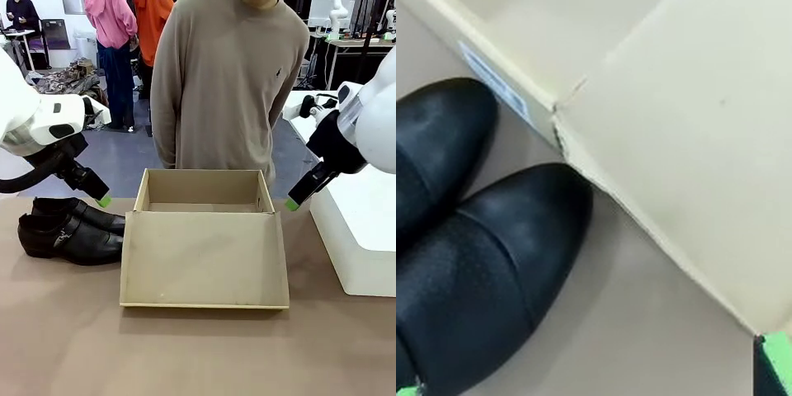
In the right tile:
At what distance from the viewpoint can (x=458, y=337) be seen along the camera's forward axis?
0.315 metres

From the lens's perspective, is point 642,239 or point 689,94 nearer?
point 689,94

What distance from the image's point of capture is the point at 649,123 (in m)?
0.277

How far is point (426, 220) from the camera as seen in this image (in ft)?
1.115

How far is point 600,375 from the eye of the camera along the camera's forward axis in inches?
14.18

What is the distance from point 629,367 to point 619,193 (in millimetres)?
145

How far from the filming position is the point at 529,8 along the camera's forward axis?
38.5 cm

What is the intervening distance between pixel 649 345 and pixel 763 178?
0.420 feet

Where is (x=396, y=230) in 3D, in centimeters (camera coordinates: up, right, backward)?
(-1.9, -11.5, -32.6)

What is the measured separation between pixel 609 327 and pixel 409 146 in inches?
6.59

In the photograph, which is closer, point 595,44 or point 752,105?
point 752,105

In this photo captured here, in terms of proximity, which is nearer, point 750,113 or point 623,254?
point 750,113

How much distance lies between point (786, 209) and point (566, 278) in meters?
0.141

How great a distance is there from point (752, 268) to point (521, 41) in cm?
21.1

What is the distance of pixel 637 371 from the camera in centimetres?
36.0

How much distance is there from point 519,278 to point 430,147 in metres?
0.095

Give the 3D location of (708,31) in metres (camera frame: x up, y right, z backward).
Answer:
(0.082, 0.057, -0.276)

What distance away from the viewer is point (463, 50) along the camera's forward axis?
31.0 centimetres

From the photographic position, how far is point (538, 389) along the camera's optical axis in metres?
0.360

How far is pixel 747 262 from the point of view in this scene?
0.329 metres

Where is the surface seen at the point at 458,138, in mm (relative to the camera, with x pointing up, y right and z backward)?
(37, -82, -346)
